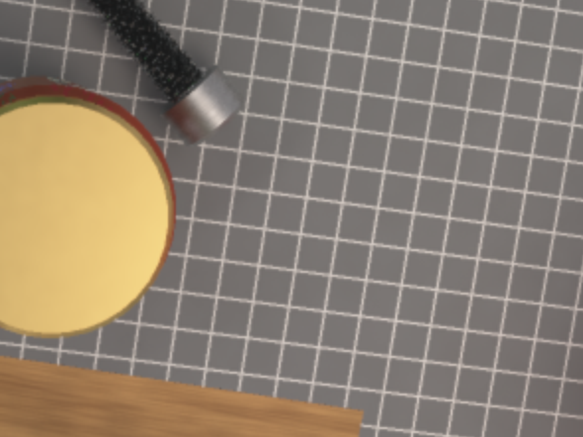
Prompt: how far apart the jar at (48, 208) and the bolt at (163, 58)
Response: 0.14 metres

Prompt: Determine the distance from the spot at pixel (119, 125) to the spot at pixel (14, 66).
Response: 0.15 metres

Prompt: between the bolt at (163, 58) and the jar at (48, 208) which is further from camera
Response: The bolt

Prompt: Which of these is closer to the viewer: the spot at pixel (14, 66) or the spot at pixel (80, 190)?
Response: The spot at pixel (80, 190)

Prompt: Which of the spot at pixel (244, 422) or the spot at pixel (99, 194) is the shorter distance from the camera?
Response: The spot at pixel (99, 194)

Prompt: Is it the spot at pixel (406, 410) or the spot at pixel (119, 125) that's closer to the camera?
Response: The spot at pixel (119, 125)

